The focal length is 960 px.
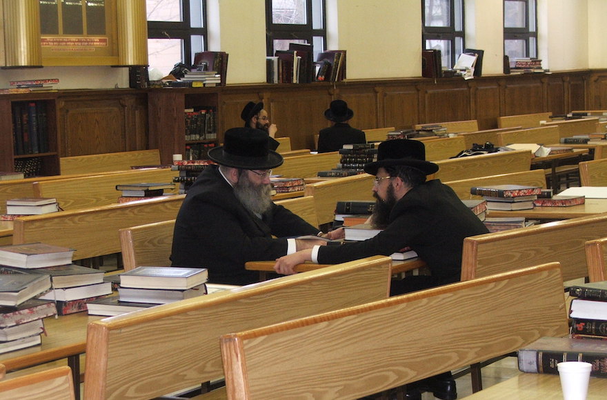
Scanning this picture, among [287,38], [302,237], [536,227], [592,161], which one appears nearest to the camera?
[536,227]

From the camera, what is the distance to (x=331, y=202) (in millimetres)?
5637

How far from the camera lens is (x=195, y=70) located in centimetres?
966

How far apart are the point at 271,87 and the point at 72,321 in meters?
8.12

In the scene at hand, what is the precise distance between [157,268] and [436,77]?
10.4 m

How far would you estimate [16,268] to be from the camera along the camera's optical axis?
2.92 meters

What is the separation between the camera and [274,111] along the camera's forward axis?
10.9 meters

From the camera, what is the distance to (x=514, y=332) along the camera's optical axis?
252 cm

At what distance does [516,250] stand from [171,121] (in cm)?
634

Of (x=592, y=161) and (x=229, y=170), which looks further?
(x=592, y=161)

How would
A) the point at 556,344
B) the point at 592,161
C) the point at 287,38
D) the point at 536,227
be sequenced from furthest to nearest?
the point at 287,38 > the point at 592,161 > the point at 536,227 > the point at 556,344

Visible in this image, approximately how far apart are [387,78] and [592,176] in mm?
6612

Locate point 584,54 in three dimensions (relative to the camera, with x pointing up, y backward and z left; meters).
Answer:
(2.48, -16.30, -4.77)

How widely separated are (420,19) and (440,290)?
11.1m

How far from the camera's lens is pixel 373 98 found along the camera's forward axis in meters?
12.1

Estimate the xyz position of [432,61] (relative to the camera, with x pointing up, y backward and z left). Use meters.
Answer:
(1.86, -12.87, -1.73)

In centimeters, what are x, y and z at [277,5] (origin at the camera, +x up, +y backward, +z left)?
(231, -1139, 31)

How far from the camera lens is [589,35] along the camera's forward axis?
646 inches

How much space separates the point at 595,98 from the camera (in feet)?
52.7

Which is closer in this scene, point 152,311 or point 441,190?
point 152,311

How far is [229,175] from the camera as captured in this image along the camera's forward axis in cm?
429

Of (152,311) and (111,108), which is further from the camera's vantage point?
(111,108)

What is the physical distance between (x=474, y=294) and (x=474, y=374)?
83cm
